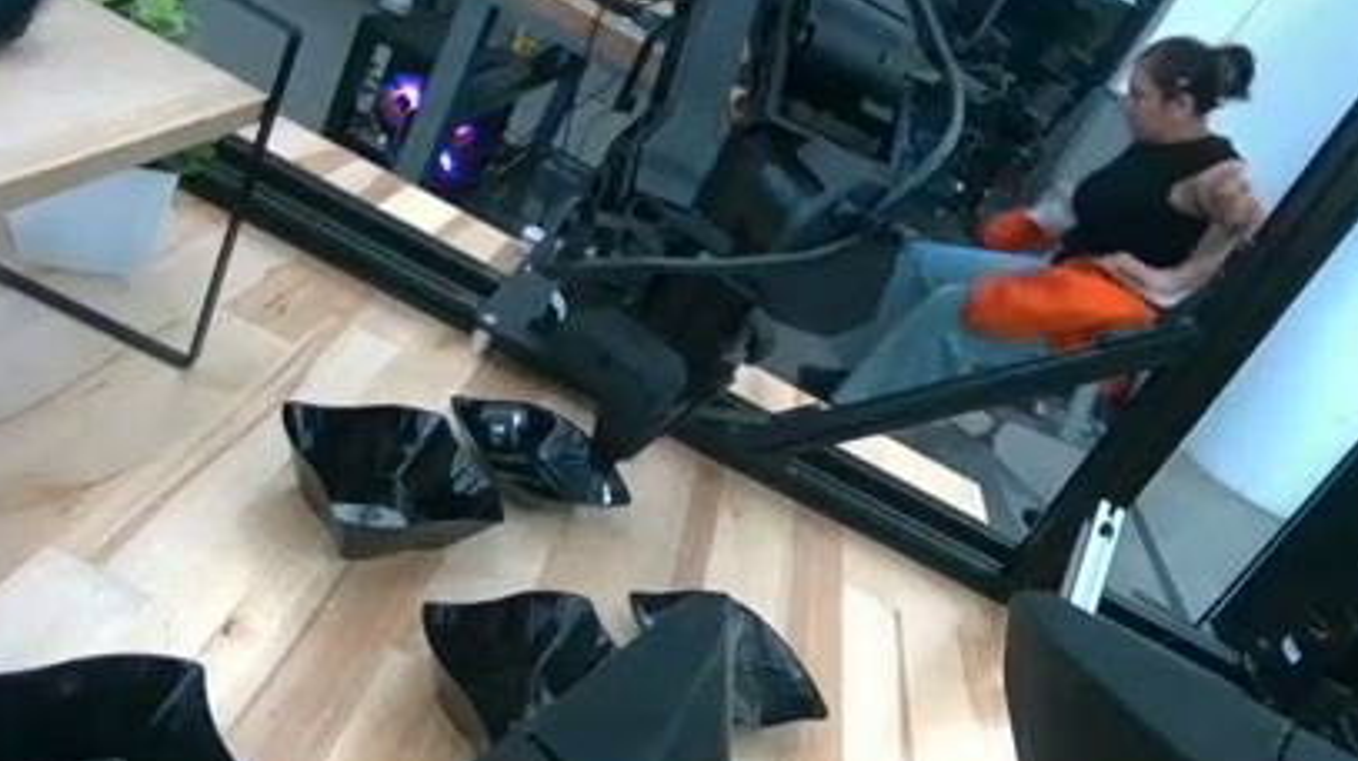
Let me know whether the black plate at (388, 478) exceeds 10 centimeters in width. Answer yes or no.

no

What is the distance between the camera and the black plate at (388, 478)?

The camera is 52.9 centimeters from the black plate at (388, 478).

